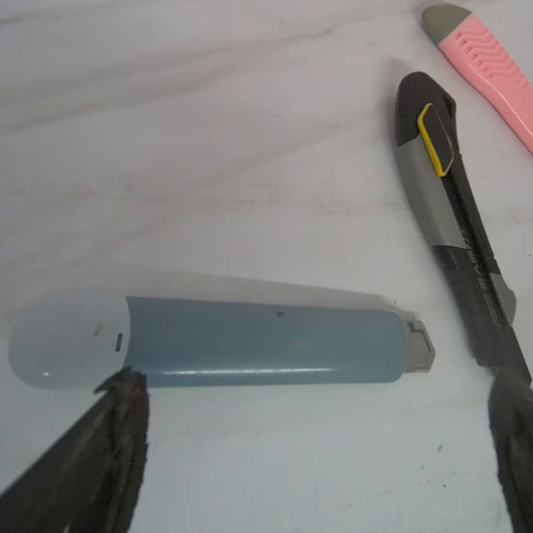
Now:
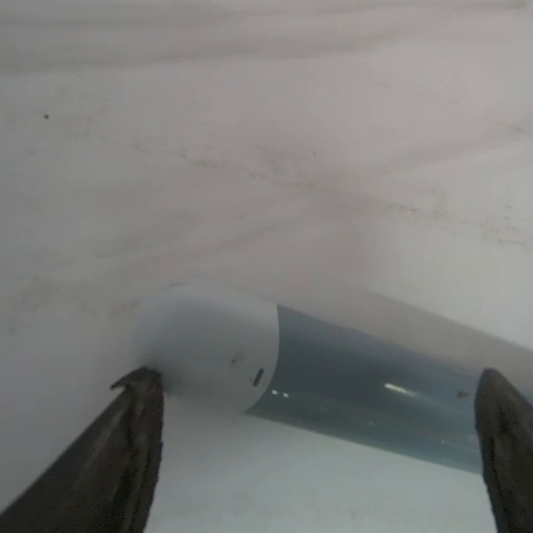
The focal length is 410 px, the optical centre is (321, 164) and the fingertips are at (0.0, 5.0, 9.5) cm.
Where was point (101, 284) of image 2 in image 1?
out of view
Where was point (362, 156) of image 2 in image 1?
[203, 169]
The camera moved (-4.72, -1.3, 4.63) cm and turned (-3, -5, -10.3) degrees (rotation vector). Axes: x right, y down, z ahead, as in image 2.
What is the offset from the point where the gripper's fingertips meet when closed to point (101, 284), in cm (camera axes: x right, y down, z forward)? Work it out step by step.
Same point in image 1: out of view, so can't triangulate
Depth by eye ≈ 10.3 cm
Right of the camera ≈ -5.5 cm
Down from the camera ≈ 2.8 cm
From the fingertips = (right, down, depth) − fingertips = (-5.5, 2.8, 10.3) − (0.0, 5.0, 9.5) = (-5.5, -2.2, 0.8) cm
If I closed now, would that point be between the fingertips? no
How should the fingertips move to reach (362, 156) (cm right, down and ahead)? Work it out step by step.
Same point in image 1: (203, 169)
Lens distortion: small
Without the rotation = (203, 169) rotated by (3, 5, 10.3) degrees = (243, 130)
Shift in x = 243 − 362 = -119 px
Pixels from centre = 243 − 321 = -78 px
Depth = (focal length × move right − pixels from centre × move ahead) / shift = (410 × (-4.72) − (-78) × 4.63) / (-119) = (-1935.2 − (-361.14)) / (-119) = -1574.06 / (-119) = 13.2 cm
Right of the camera = (x − centre x) × depth / focal length = (362 − 321) × 13.2 / 410 = 1.3 cm
Down from the camera = (y − centre y) × depth / focal length = (156 − 164) × 13.2 / 410 = -0.3 cm
From the fingertips = (right, down, depth) − fingertips = (1.3, -0.3, 13.2) − (0.0, 5.0, 9.5) = (1.3, -5.3, 3.7) cm
If I closed now, would that point be between the fingertips? no
